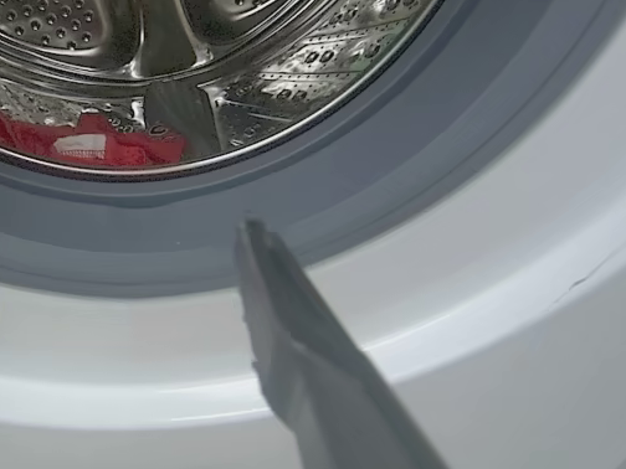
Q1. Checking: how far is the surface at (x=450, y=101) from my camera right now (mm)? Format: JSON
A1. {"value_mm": 268}

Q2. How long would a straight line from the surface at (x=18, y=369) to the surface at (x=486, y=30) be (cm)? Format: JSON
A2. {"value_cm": 26.5}

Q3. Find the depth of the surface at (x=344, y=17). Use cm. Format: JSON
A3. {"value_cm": 56.9}

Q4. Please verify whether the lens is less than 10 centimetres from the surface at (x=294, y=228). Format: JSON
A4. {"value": false}

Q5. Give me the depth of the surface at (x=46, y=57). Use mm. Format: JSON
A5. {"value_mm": 565}

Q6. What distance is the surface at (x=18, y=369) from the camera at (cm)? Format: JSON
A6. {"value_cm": 29.5}

